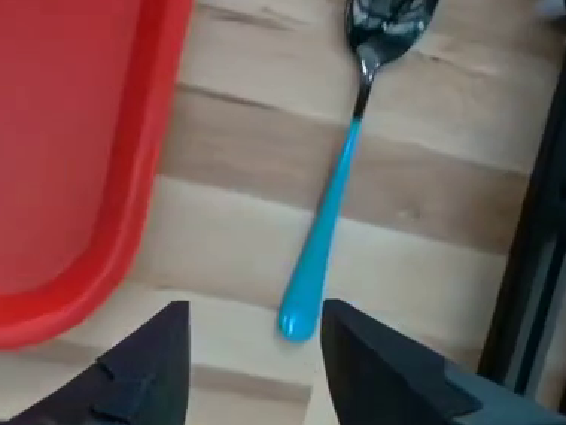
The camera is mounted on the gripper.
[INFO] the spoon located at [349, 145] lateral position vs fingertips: Right by 6 cm.
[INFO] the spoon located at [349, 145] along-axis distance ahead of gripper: 15 cm.
